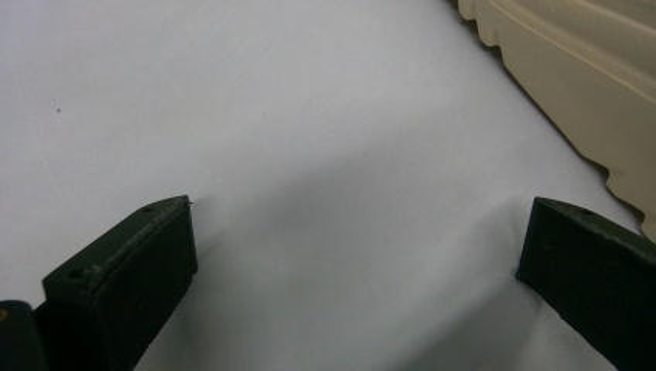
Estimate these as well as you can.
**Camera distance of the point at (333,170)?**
The point at (333,170) has a depth from the camera of 5.0 inches.

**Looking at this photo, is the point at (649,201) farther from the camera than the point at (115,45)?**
Nope.

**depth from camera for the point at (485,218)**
The depth of the point at (485,218) is 4.7 inches.

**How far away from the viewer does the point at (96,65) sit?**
From the viewpoint of this photo, the point at (96,65) is 5.7 inches away.

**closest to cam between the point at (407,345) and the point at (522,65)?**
Of the two, the point at (407,345) and the point at (522,65), the one nearest the camera is the point at (407,345).

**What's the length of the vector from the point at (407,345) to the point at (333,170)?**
Straight-line distance, the point at (407,345) to the point at (333,170): 2.5 inches.

